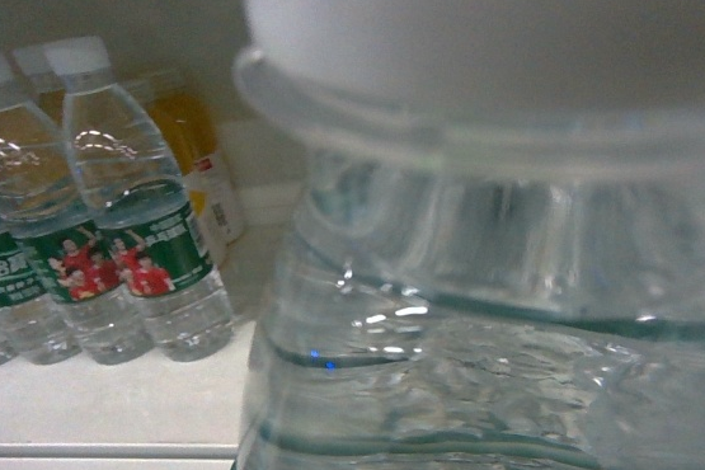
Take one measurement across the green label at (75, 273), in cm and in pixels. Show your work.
Physical span ≈ 5.2 cm
Edge pixels: (56, 232), (87, 298)
Apparent span = √((87 − 56)² + (298 − 232)²) = 73 px
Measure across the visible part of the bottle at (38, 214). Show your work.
Physical span ≈ 5.1 cm
Edge pixels: (8, 228), (79, 197)
Apparent span = √((79 − 8)² + (228 − 197)²) = 77 px
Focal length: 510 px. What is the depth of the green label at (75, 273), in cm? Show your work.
Distance = focal length × physical span ÷ apparent span = 510 × 5.2 ÷ 73 = 36.3 cm
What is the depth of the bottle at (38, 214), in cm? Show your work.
Distance = focal length × physical span ÷ apparent span = 510 × 5.1 ÷ 77 = 33.8 cm
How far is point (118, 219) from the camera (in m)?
0.329
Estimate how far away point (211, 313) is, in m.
0.386
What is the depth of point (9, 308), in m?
0.386
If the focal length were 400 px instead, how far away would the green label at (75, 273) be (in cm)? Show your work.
Distance = focal length × physical span ÷ apparent span = 400 × 5.2 ÷ 73 = 28.5 cm
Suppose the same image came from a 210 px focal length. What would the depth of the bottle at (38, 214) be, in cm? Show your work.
Distance = focal length × physical span ÷ apparent span = 210 × 5.1 ÷ 77 = 13.9 cm
